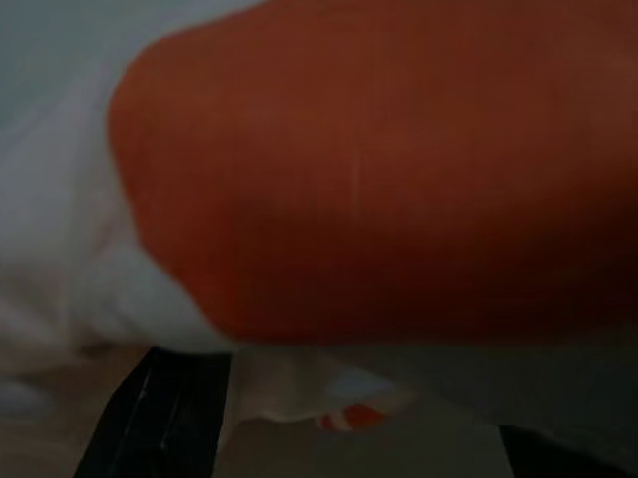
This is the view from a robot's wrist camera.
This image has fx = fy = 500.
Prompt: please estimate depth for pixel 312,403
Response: I'd estimate 0.115 metres.

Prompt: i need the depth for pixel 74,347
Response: It's 0.075 metres away.

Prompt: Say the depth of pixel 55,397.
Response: Close to 0.089 metres.

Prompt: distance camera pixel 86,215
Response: I'd estimate 0.072 metres.

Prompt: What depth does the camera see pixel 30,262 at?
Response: About 0.073 metres from the camera.

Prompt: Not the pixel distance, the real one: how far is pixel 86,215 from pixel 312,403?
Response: About 0.068 metres.

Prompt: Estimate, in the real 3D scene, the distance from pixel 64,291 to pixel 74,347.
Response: ~0.009 metres

